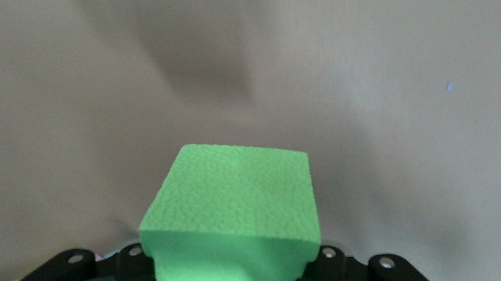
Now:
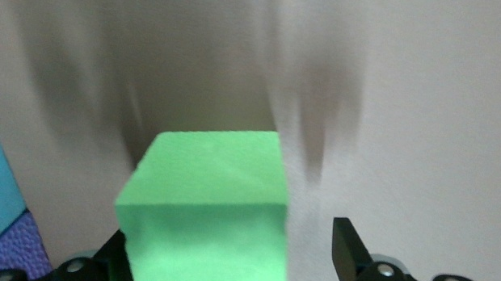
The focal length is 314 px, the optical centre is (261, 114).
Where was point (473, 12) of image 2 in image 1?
[349, 132]
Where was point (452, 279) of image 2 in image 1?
on the gripper
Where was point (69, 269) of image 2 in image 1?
on the gripper
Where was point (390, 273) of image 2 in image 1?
on the gripper
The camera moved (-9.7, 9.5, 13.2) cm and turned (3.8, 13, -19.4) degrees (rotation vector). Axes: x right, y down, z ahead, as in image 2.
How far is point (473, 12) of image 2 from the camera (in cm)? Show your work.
Match in image 1: (349, 132)
Lens distortion: small
With the camera's turn undone = (349, 132) rotated by (-3.8, -13, 19.4) degrees = (263, 168)
Shift in x = 263 - 473 = -210 px
Pixels from centre = 263 - 261 = 2 px
Depth = (focal length * move right - pixels from centre * move ahead) / shift = (314 * (-9.7) - 2 * 13.2) / (-210) = (-3045.8 - 26.4) / (-210) = -3072.2 / (-210) = 14.6 cm
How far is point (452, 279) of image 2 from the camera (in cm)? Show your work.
Match in image 1: it moves with the camera, so can't triangulate
Depth by eye ≈ 9.8 cm
